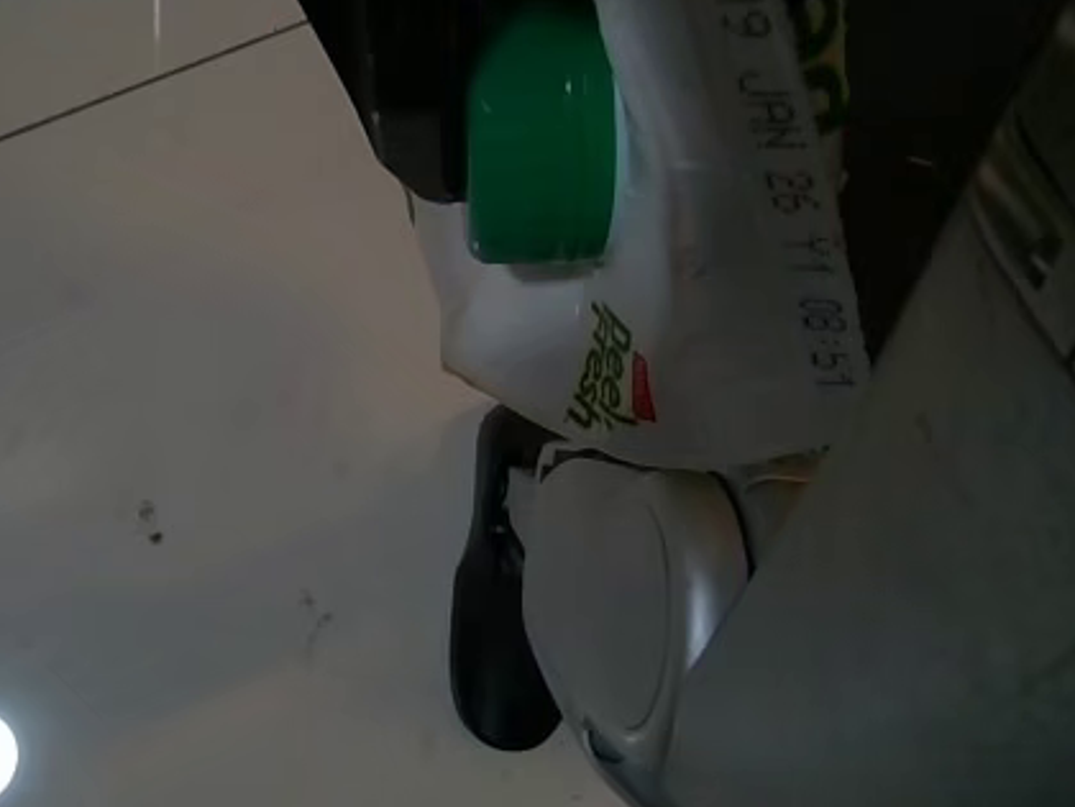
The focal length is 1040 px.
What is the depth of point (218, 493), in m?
0.57
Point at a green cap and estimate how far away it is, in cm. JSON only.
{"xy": [546, 114], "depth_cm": 8.2}
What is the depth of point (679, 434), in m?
0.10
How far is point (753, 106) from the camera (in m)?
0.07
